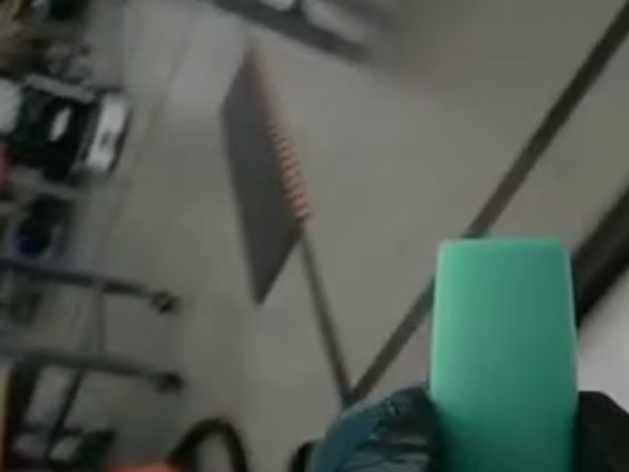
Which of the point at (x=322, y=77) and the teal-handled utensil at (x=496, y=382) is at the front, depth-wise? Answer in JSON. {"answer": "teal-handled utensil at (x=496, y=382)"}
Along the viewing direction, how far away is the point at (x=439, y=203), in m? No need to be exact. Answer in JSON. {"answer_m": 2.00}
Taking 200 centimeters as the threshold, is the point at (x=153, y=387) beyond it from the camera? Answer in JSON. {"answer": true}
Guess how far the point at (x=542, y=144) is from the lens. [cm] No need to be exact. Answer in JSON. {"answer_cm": 169}
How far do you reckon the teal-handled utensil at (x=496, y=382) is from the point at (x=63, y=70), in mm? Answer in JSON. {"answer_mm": 5812}
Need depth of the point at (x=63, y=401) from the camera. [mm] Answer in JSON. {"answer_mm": 3628}
